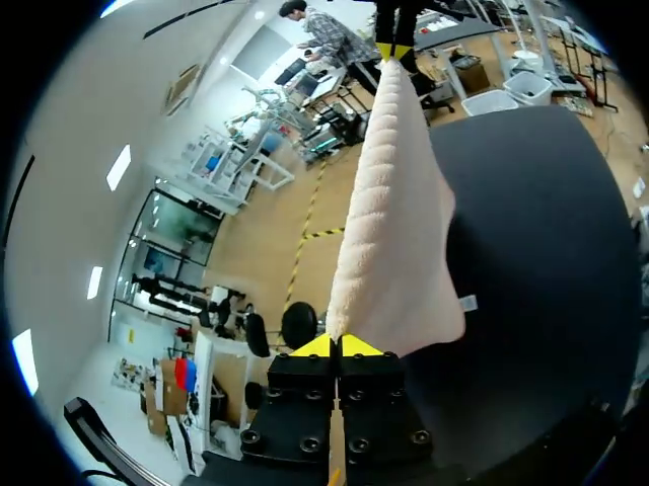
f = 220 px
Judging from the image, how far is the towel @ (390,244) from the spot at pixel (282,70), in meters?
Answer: roughly 4.758 m
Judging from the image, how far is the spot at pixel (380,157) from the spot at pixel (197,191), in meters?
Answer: roughly 3.862 m
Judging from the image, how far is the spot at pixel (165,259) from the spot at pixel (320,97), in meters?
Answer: roughly 3.772 m
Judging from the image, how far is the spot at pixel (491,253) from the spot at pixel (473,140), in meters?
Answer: roughly 0.348 m
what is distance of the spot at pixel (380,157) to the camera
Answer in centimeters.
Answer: roughly 12.6 cm
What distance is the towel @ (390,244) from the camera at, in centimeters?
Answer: roughly 12.4 cm
